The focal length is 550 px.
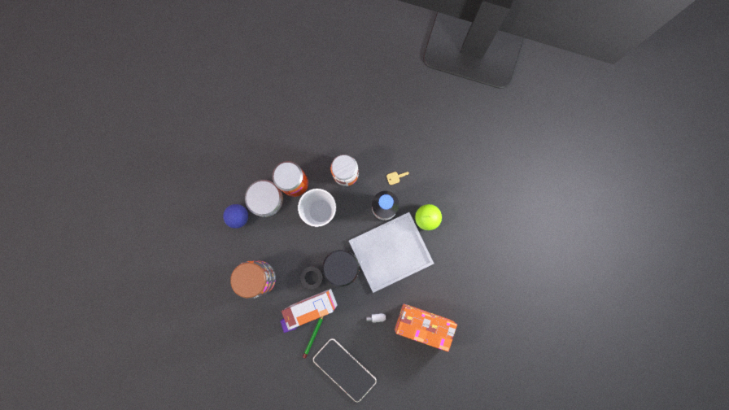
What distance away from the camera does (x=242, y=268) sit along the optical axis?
117.4 cm

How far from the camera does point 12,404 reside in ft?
4.156

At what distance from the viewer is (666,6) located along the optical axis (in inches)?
37.04

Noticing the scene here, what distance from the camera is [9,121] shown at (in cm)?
133.1

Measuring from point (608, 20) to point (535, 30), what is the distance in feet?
0.520

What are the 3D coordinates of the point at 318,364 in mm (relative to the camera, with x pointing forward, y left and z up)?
(1261, 106, -369)

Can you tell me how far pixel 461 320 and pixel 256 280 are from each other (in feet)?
1.581

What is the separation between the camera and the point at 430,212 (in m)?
1.245

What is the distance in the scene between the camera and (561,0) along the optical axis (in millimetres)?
1020

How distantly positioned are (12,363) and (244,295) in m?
0.601

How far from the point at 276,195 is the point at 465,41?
563 millimetres

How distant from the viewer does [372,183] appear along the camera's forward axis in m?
1.308

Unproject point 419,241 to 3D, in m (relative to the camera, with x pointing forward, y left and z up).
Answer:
(1.291, -0.130, -0.085)

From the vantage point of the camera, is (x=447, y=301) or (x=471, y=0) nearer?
(x=471, y=0)

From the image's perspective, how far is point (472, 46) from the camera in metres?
1.271

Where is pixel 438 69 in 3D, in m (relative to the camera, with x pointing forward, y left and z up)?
(1.324, -0.180, 0.328)

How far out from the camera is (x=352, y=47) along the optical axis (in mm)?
1340

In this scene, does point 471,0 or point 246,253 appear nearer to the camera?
point 471,0

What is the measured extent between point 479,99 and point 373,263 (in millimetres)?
470

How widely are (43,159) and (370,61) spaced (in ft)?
2.712
